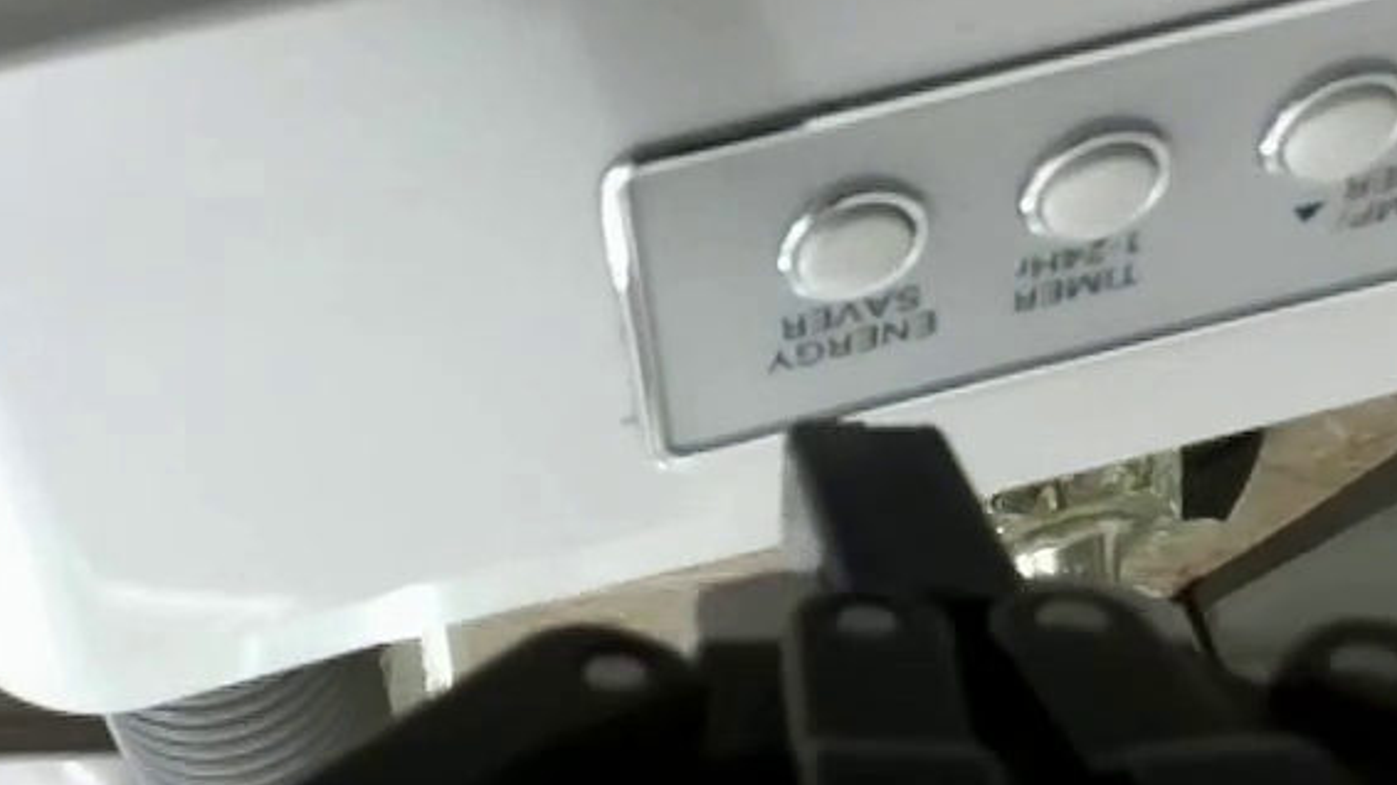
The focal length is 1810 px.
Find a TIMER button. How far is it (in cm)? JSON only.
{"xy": [1094, 188], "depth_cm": 18.3}
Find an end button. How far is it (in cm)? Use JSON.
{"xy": [857, 250], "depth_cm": 18.3}
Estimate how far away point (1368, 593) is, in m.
1.611
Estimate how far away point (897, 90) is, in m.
0.171
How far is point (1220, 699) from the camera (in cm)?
12.0
